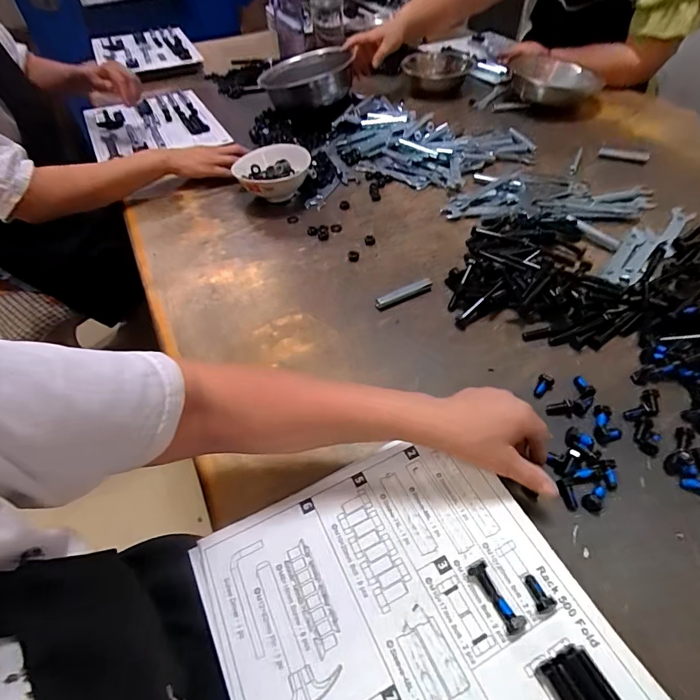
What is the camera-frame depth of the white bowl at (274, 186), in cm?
75.5
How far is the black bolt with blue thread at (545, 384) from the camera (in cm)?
48.5
